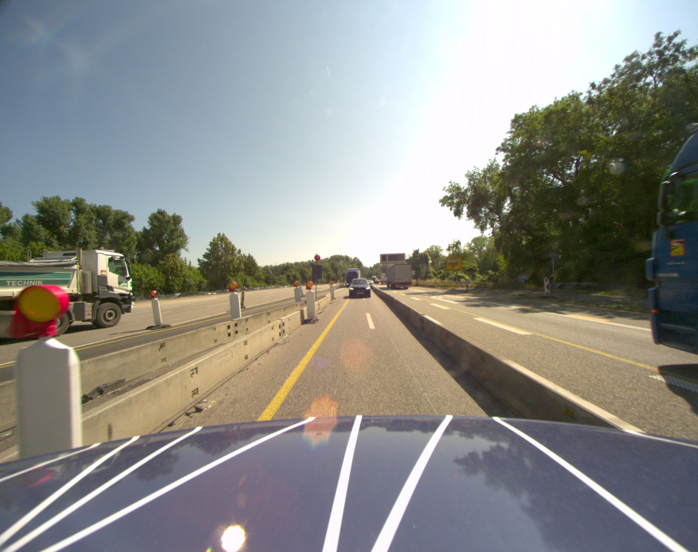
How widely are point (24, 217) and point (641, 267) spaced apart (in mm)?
86405

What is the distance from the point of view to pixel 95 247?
59.7m

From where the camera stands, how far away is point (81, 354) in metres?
7.59

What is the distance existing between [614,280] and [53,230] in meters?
85.7

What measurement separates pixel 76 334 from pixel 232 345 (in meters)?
8.62

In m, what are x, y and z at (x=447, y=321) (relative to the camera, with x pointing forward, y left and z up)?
(10.04, -3.78, -1.73)

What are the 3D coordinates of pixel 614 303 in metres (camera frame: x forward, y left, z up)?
(12.39, -12.86, -1.32)

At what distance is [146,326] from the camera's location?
12598 millimetres

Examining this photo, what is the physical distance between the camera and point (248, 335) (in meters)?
7.89

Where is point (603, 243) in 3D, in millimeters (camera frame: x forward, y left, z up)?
(18504, -18276, 2284)

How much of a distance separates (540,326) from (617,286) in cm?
1277

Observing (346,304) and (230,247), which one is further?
(230,247)

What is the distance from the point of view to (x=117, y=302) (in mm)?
12222

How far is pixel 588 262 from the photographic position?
1945 cm

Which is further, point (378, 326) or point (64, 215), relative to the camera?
point (64, 215)

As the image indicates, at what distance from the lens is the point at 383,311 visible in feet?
45.1

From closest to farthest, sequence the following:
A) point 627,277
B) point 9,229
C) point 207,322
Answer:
point 207,322 < point 627,277 < point 9,229

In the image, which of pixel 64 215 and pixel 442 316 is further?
pixel 64 215

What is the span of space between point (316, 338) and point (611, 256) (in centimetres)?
2137

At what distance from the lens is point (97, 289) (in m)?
11.4

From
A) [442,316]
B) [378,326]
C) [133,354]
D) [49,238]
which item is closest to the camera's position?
[133,354]

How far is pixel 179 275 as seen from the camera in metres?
43.2

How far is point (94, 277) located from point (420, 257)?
5558 cm
